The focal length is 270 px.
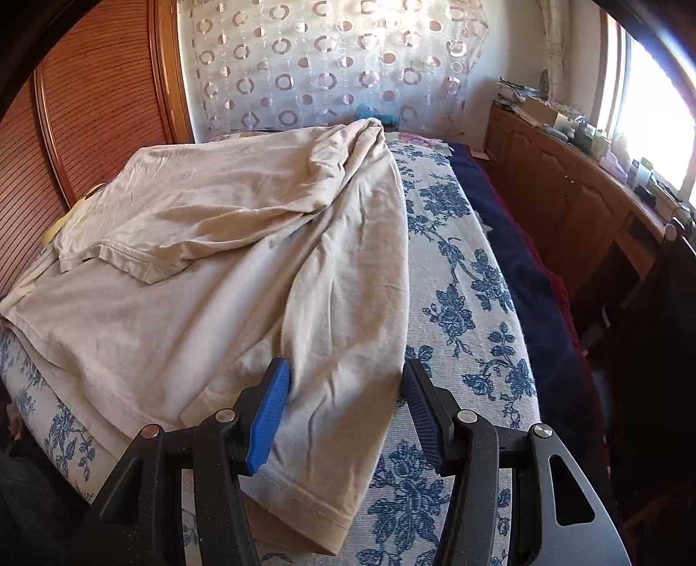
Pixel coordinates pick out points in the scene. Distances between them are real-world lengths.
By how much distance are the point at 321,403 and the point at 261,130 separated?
7.706 feet

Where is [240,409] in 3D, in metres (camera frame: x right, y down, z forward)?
(-0.035, 0.037, 0.084)

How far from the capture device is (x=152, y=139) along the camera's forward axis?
0.906 metres

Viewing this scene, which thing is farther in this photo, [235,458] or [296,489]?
[296,489]

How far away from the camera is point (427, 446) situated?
8.0 cm

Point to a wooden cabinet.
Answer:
(579,192)

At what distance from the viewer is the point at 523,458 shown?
63 mm

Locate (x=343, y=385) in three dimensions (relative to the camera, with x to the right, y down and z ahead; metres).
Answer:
(0.000, 0.038, 0.119)

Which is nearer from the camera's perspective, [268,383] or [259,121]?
[268,383]

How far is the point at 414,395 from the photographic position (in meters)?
0.101

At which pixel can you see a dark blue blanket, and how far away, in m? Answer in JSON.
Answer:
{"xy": [522, 261], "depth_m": 0.639}

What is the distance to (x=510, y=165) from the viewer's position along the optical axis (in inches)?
56.36

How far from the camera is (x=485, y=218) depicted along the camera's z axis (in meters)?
0.838

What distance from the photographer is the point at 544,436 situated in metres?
0.062

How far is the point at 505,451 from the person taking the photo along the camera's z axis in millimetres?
65

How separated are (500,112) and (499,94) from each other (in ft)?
0.642

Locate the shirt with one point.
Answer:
[226,261]

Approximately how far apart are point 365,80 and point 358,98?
155 millimetres

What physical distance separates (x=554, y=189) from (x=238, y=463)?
5.242 feet

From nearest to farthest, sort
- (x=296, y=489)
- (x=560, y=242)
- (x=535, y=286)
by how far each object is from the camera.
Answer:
(x=296, y=489) → (x=535, y=286) → (x=560, y=242)
